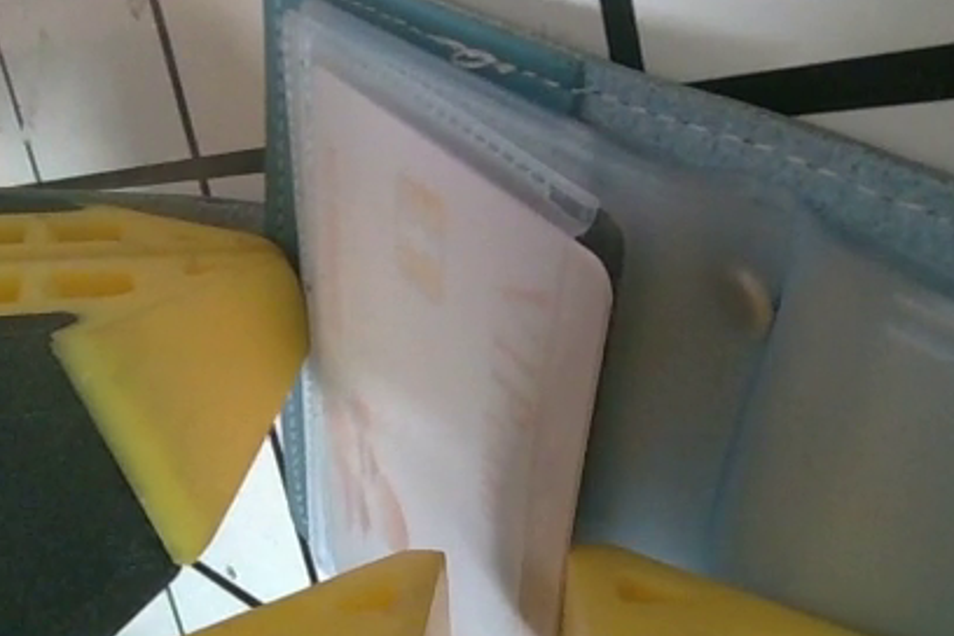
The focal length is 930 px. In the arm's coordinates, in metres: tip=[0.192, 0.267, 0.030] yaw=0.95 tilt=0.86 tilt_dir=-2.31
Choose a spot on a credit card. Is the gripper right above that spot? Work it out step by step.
Credit card: at (447, 316)
Where the gripper would land: (538, 572)
Offset right in the picture ≈ -0.014 m
Offset up in the picture ≈ 0.025 m
Picture right, in the arm's axes = (cos(yaw), sin(yaw)) = (cos(0.95), sin(0.95)) = (0.582, 0.813)
Picture up, in the arm's axes = (-sin(yaw), cos(yaw)) = (-0.813, 0.582)
Move = offset right × picture right + offset up × picture up = -0.014 × (0.582, 0.813) + 0.025 × (-0.813, 0.582) = (-0.028, 0.003) m
Target = tip + move = (0.192, 0.267) + (-0.028, 0.003) = (0.164, 0.270) m
Length of the move = √((-0.028)² + 0.003²) = 0.028 m
Lined up (within 0.02 m)? 0.028 ≥ 0.02, so no
